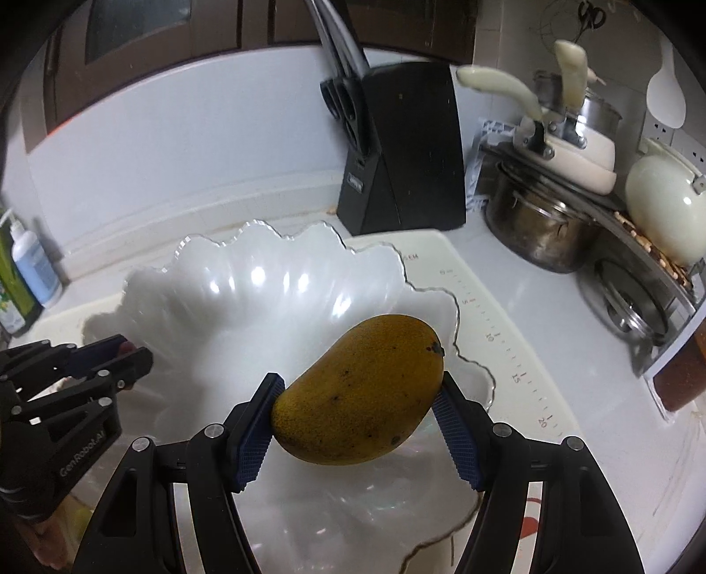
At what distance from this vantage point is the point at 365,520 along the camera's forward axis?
0.113 meters

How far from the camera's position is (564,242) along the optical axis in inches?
11.14

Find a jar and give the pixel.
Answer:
(681, 375)

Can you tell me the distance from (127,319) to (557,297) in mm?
474

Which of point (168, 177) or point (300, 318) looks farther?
point (168, 177)

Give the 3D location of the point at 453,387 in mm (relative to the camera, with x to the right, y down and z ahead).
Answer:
(37, 32, 96)

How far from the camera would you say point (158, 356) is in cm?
18.3

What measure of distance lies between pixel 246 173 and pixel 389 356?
34.3cm

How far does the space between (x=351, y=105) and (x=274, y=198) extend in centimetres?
17.9

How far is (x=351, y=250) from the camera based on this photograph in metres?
0.217

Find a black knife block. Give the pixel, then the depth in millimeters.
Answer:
[401, 146], 248 millimeters

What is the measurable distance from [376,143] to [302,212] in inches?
6.66

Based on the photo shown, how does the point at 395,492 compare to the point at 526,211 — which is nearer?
the point at 395,492

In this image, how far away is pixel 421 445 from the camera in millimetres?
139

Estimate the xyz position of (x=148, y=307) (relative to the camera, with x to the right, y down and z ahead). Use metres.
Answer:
(-0.181, 0.003, 0.185)

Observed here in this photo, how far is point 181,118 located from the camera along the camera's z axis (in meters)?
0.229

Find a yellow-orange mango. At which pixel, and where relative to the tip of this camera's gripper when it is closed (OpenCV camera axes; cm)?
(362, 390), offset (0.1, -0.7, -4.1)

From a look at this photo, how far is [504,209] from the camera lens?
338 mm

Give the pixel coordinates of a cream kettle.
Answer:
(662,203)

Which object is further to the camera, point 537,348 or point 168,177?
point 168,177

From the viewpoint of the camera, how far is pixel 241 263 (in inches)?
8.89
